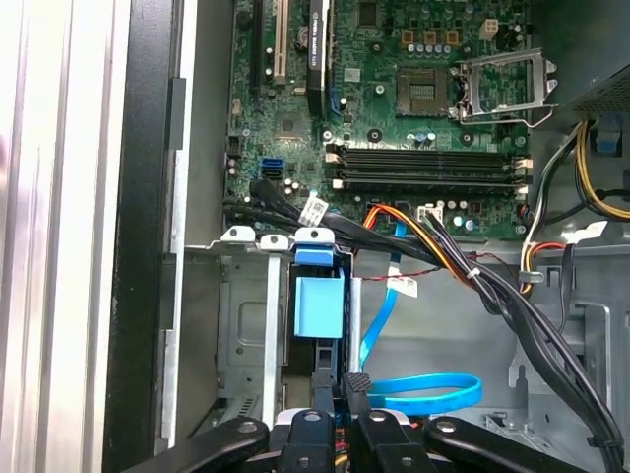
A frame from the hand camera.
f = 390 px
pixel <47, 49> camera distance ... 13.8 inches
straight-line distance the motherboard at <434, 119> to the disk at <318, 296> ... 8.4 inches
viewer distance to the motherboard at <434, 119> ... 12.5 inches
